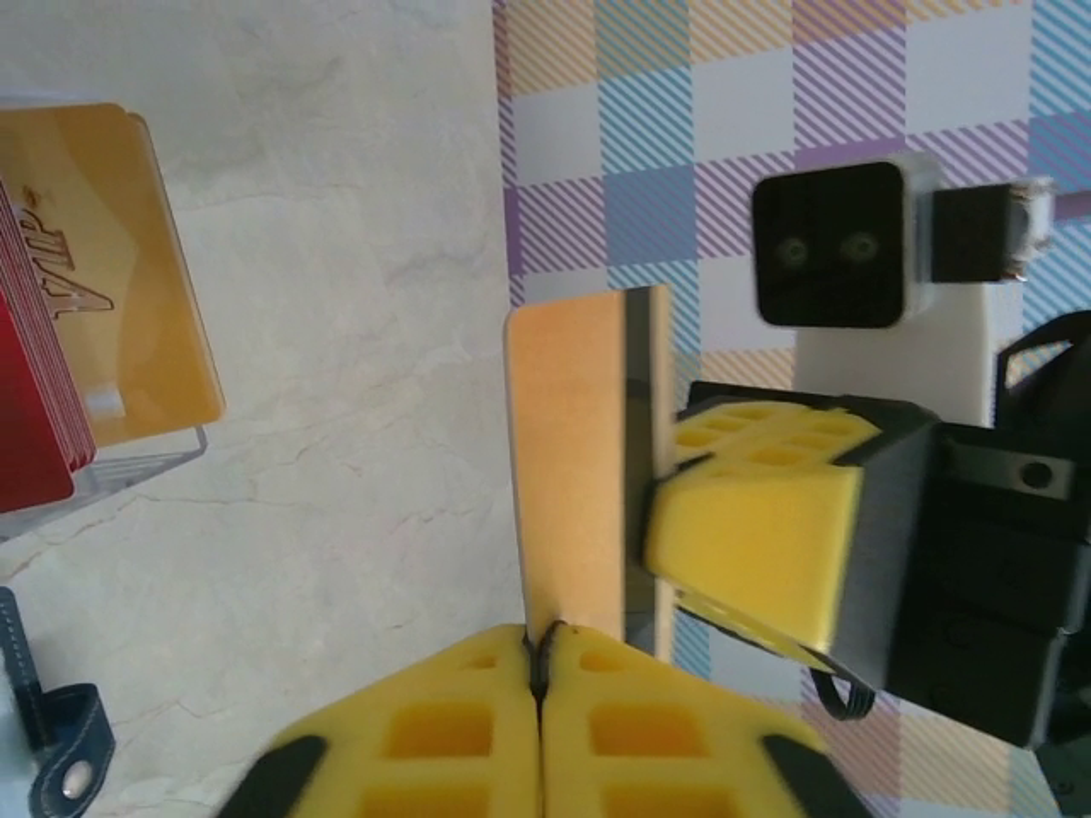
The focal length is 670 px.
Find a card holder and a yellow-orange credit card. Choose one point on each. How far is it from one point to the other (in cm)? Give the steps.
Card holder: pixel (58, 742), depth ≈ 20.3 cm
Yellow-orange credit card: pixel (80, 178), depth ≈ 17.0 cm
Gap across the image ≈ 16.4 cm
Depth gap = 20.3 - 17.0 = 3.3 cm
Total distance = sqrt(gap across the image^2 + depth gap^2) = sqrt(16.4^2 + 3.3^2) = 16.7 cm
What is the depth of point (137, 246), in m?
0.179
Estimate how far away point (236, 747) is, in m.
0.298
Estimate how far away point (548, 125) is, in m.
0.662
